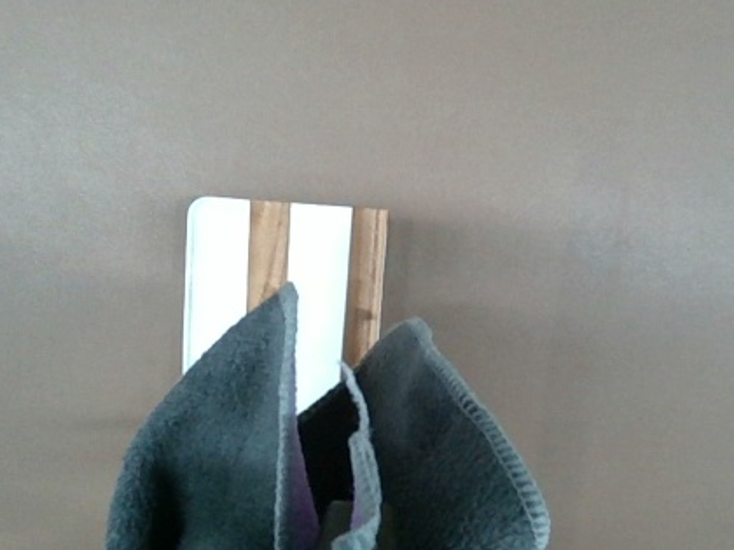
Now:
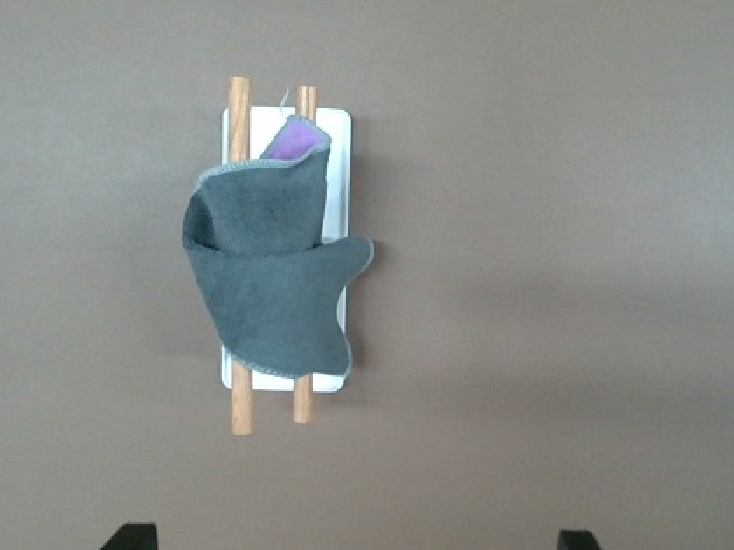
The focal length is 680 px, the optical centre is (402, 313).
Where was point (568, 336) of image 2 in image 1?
[651, 512]
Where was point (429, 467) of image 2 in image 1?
out of view
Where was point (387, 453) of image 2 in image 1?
out of view
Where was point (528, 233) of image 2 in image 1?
[612, 382]
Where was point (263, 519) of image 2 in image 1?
out of view
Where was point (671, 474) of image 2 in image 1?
out of view
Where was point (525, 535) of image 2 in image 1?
out of view
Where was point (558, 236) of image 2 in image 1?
[648, 386]
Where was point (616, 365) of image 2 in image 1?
[703, 545]
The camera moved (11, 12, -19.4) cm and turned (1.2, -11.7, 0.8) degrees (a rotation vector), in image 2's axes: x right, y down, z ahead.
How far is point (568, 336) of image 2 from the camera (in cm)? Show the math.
In image 1: (651, 512)
Lens distortion: small
Corrected for the turn = (651, 512) rotated by (-1.2, 11.7, -0.8) degrees = (830, 545)
Disparity in x = 830 - 568 = 262 px
Pixels from centre = 830 - 402 = 428 px
Depth = (focal length · move right - pixels from centre · move ahead) / disparity = (680 · 11 - 428 · (-19.4)) / 262 = (7480 - (-8303.2)) / 262 = 15783.2 / 262 = 60.2 cm
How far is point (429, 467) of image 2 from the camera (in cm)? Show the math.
In image 1: out of view, so can't triangulate
Estimated depth ≈ 61.3 cm
